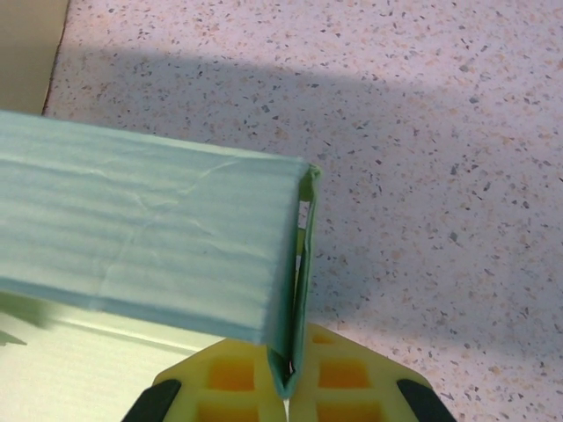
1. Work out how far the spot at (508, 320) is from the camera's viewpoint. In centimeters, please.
It's roughly 14.7 cm from the lens.
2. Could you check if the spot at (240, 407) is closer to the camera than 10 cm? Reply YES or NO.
YES
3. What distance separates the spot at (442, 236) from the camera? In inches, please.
It's about 6.2 in away.
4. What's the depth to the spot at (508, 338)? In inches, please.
Estimated at 5.7 in.
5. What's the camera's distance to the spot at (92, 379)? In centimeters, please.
15.5 cm.
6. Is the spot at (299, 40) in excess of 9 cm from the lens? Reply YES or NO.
YES
